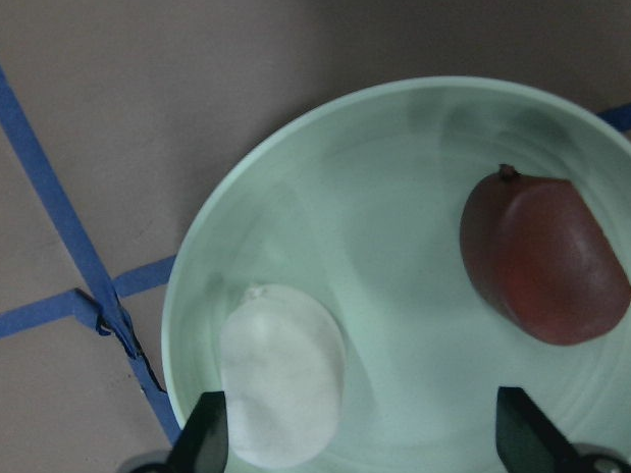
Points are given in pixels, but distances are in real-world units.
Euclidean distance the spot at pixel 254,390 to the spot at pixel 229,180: 7.2 centimetres
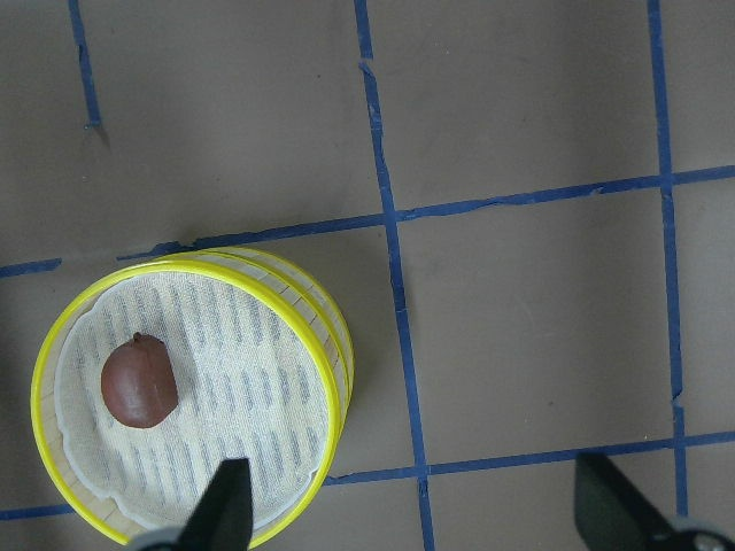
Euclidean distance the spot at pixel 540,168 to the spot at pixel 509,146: 3.3 centimetres
